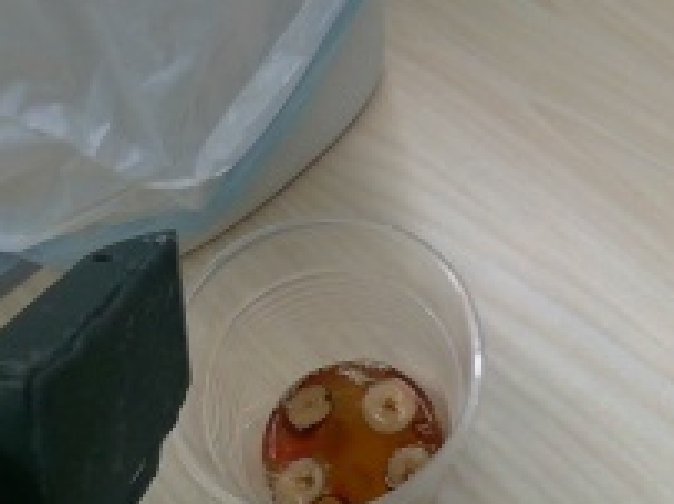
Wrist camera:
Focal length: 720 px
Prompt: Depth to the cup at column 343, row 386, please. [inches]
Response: about 8.6 inches

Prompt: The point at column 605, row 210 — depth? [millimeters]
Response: about 273 millimeters

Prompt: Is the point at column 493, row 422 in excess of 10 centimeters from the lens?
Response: yes

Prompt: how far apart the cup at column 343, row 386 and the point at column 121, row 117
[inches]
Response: about 3.9 inches

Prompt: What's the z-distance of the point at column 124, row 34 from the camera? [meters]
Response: about 0.173 meters

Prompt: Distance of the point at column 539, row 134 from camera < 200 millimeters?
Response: no

